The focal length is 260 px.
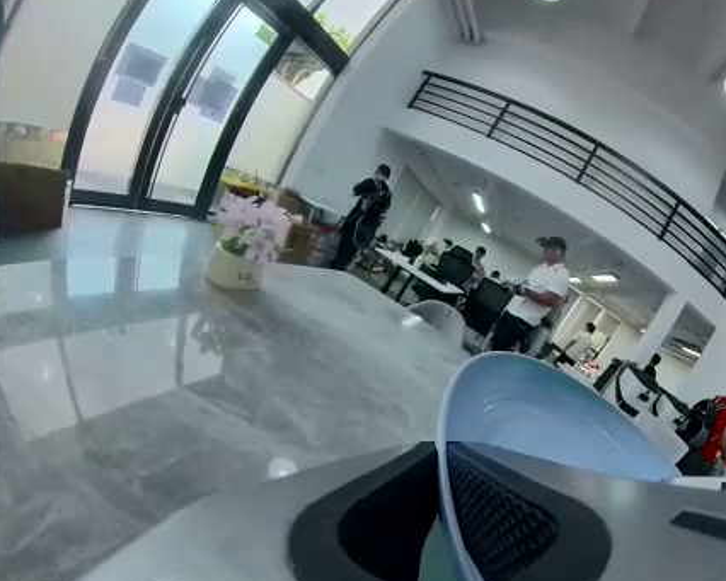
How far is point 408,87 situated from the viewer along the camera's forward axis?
3787 mm

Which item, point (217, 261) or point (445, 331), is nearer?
point (217, 261)

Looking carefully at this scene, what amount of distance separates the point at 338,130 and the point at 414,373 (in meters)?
3.903

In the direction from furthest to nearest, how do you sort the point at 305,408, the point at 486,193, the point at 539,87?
the point at 486,193, the point at 539,87, the point at 305,408

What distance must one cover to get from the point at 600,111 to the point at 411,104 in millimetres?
3074

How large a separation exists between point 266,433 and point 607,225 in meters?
4.052

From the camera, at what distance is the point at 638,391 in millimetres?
1609

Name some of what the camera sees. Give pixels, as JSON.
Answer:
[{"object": "plate", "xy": [566, 426]}]

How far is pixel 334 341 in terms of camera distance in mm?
554

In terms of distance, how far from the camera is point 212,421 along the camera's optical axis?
0.885 ft

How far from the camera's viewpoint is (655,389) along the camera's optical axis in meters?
1.541

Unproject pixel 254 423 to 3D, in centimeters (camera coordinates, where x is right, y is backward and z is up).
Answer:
(-13.8, -29.3, -15.6)

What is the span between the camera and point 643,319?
3404 mm

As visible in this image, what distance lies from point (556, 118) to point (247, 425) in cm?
472.3

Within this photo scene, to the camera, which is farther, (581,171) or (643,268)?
(581,171)

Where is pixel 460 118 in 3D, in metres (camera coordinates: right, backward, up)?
(1.401, -3.569, 2.815)

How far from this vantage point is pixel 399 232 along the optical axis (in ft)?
21.518

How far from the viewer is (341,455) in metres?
0.292
